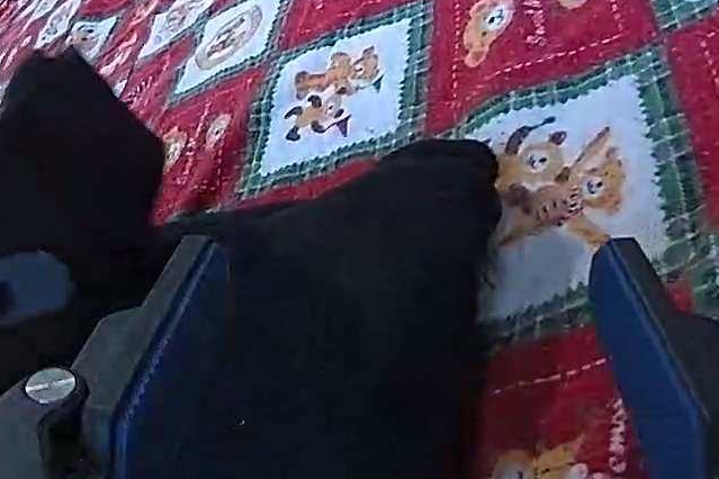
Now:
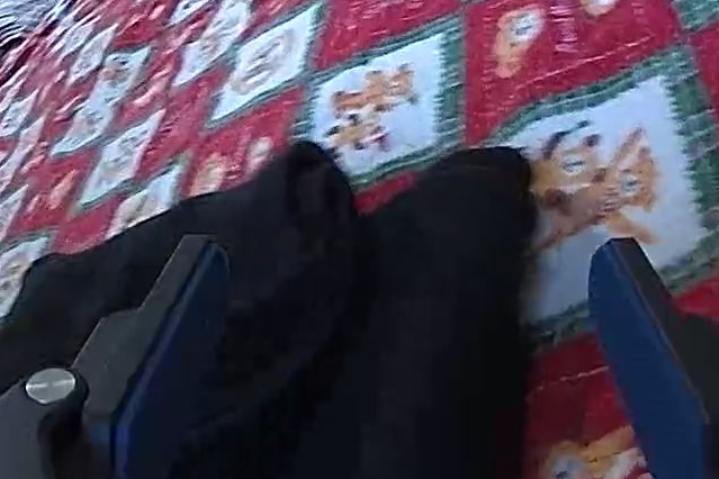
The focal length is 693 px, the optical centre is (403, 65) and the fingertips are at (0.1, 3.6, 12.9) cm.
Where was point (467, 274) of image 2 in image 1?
[428, 270]
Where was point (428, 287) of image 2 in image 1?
[388, 281]
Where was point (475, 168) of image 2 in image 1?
[445, 159]
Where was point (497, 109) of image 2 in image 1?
[463, 99]
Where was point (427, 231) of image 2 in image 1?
[389, 222]
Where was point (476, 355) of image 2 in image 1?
[432, 355]
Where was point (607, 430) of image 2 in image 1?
[561, 440]
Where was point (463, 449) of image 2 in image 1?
[409, 452]
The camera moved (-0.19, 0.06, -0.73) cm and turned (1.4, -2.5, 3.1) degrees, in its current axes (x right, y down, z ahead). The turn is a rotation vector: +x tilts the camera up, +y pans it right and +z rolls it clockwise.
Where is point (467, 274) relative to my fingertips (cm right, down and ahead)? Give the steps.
Match in image 1: (428, 270)
Lens distortion: too large to triangulate
Depth by eye ≈ 17.6 cm
Right of the camera ≈ 1.7 cm
Down from the camera ≈ 5.5 cm
Offset = (right, down, depth) - fingertips = (1.7, 5.5, 17.6) - (0.1, 3.6, 12.9) = (1.6, 1.9, 4.7) cm
Between the fingers? no
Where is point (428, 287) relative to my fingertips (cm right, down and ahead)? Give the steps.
Match in image 1: (388, 281)
Lens distortion: small
With the camera's turn undone = (388, 281) rotated by (-1.4, 2.5, -3.1) degrees = (430, 299)
Parallax in y = 299 - 287 = 12 px
Pixels from centre = 299 - 65 = 234 px
Depth = (focal length · move down - pixels from centre · move ahead) / parallax = (693 · 0.06 - 234 · (-0.73)) / 12 = (41.58 - (-170.82)) / 12 = 212.4 / 12 = 17.7 cm
Right of the camera ≈ 0.7 cm
Down from the camera ≈ 5.9 cm
Offset = (right, down, depth) - fingertips = (0.7, 5.9, 17.7) - (0.1, 3.6, 12.9) = (0.6, 2.3, 4.8) cm
Between the fingers? no
